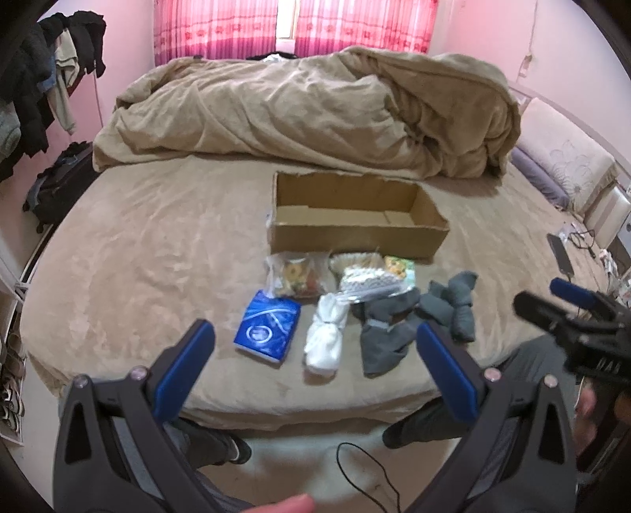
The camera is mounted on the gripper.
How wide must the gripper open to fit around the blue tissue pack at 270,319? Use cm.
5.8 cm.

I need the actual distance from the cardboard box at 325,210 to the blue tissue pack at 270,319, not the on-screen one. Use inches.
8.6 in.

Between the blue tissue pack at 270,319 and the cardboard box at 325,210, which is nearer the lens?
The blue tissue pack.

